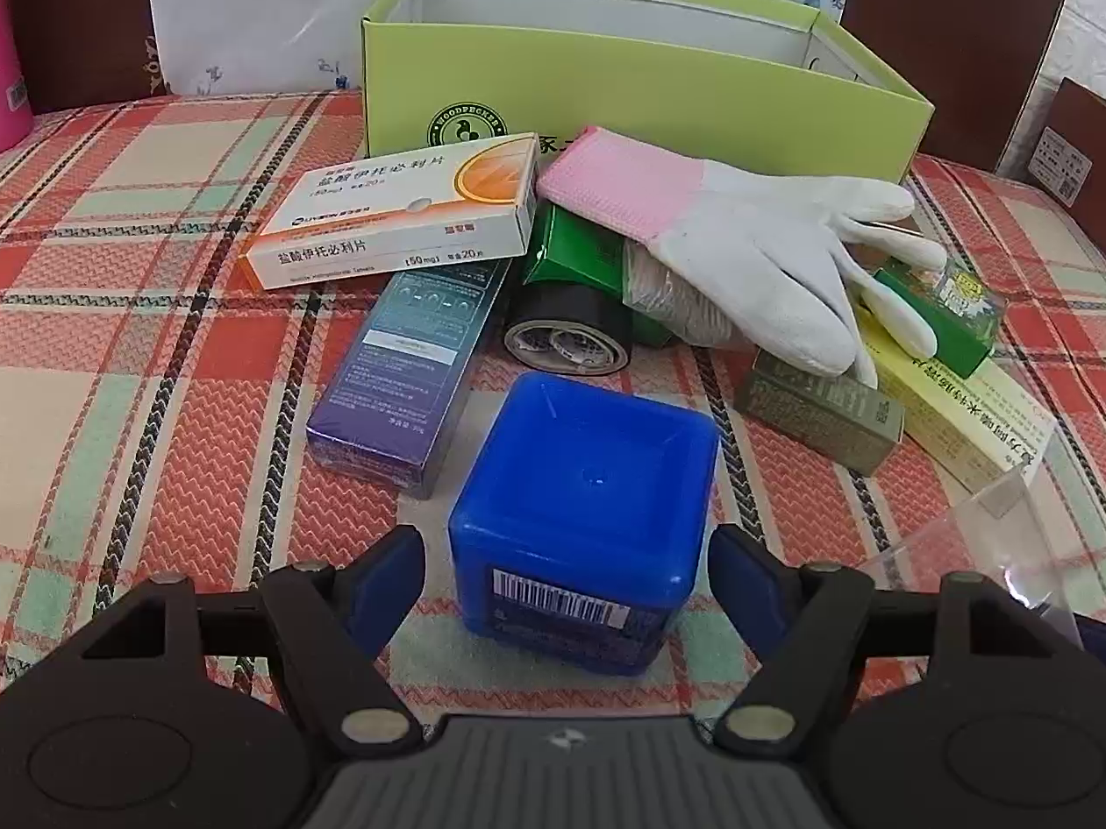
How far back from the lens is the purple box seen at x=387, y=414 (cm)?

About 19.1 cm.

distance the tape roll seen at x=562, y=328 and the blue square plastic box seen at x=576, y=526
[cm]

approx 9.9 cm

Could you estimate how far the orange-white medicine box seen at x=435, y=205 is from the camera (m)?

0.224 m from the camera.

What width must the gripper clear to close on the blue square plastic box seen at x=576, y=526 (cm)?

Roughly 5.3 cm.

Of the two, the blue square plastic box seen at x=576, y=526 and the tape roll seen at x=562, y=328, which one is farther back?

The tape roll is more distant.

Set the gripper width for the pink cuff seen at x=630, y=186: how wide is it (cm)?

That'd be about 5.3 cm.

